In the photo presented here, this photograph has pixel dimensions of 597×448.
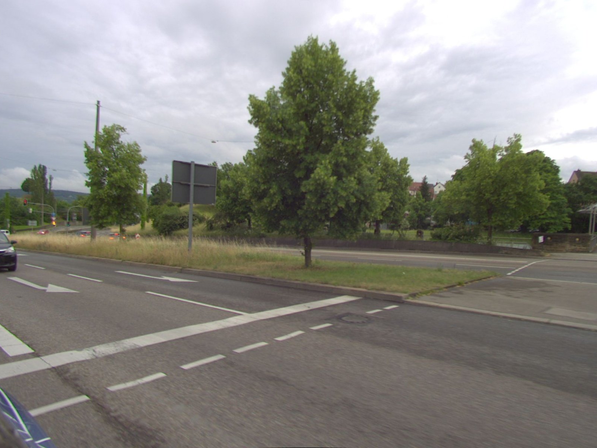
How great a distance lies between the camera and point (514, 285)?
1199cm

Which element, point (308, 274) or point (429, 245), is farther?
point (429, 245)

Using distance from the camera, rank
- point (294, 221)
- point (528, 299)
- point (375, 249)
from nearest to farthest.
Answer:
point (528, 299) → point (294, 221) → point (375, 249)

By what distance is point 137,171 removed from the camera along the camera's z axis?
80.6 ft

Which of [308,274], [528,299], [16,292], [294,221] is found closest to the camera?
[528,299]

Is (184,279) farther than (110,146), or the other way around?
(110,146)

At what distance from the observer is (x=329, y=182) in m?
11.3

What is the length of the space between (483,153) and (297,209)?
766 inches

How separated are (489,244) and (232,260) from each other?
2115 centimetres

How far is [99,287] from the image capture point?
1060 cm

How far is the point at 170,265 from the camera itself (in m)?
15.9

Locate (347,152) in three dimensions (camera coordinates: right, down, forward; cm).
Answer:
(161, -231, 1223)

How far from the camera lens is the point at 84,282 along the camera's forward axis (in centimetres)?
1170

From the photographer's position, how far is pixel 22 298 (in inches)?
341

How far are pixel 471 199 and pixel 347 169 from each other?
18.8 metres

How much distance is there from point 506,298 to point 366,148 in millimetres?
6110

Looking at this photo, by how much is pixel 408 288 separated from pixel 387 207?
16.2ft

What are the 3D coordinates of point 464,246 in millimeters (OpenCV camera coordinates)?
(12999, 1678, 28763)

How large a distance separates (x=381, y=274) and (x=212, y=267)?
6913 mm

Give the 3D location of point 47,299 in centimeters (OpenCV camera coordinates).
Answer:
(-575, 168, 868)

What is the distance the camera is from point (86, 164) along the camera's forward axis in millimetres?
24187

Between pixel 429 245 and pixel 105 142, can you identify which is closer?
pixel 105 142

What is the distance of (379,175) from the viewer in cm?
1392
